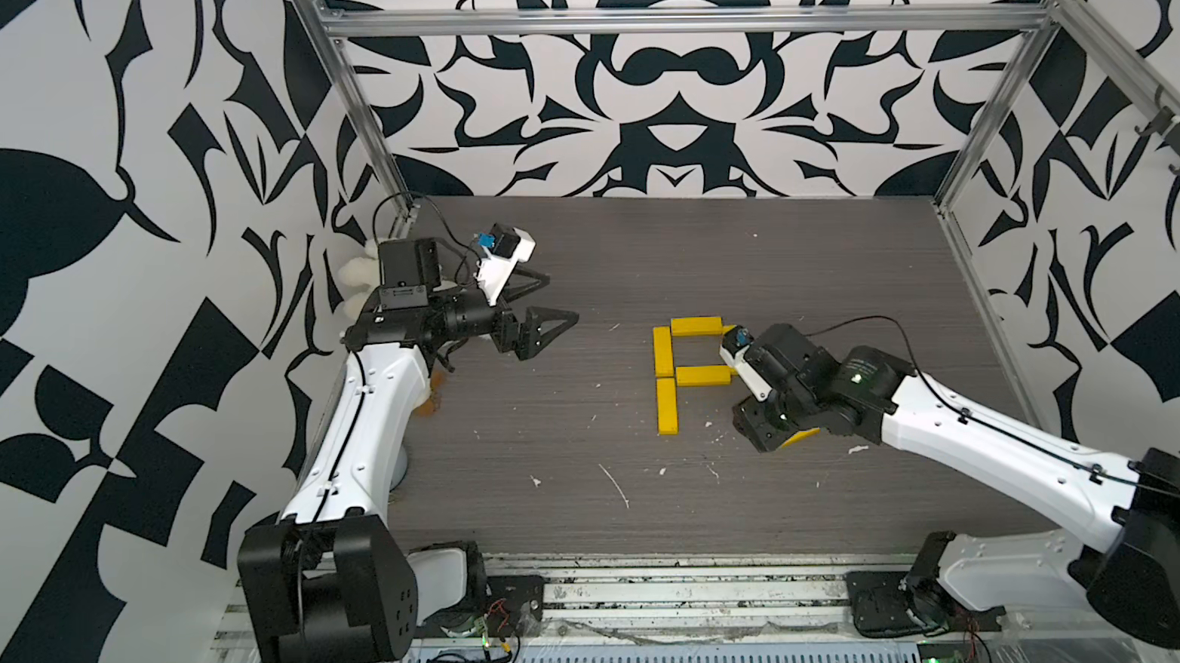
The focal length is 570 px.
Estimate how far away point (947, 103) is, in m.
1.090
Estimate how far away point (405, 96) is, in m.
1.066
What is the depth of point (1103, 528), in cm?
42.3
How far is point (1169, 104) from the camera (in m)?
0.718
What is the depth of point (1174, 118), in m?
0.698
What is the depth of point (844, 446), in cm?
89.2
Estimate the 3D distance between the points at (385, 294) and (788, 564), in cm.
65.0
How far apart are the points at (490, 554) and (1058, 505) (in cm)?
68.1
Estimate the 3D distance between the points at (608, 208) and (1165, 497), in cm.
99.3
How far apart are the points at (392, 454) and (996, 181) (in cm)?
113.4
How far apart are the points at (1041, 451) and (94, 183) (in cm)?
91.3
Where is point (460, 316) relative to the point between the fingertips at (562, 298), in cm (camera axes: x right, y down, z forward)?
-10.4, 1.5, -9.3
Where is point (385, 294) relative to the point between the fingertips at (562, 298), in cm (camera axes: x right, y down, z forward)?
-17.1, -1.4, -13.9
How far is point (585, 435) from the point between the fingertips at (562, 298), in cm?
27.2
